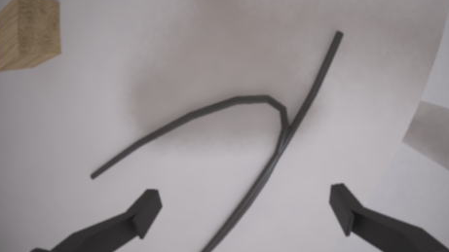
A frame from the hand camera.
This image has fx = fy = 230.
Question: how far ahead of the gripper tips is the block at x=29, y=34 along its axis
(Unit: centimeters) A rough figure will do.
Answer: 3 centimeters.

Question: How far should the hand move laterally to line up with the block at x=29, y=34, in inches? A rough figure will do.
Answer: Left 8 inches.

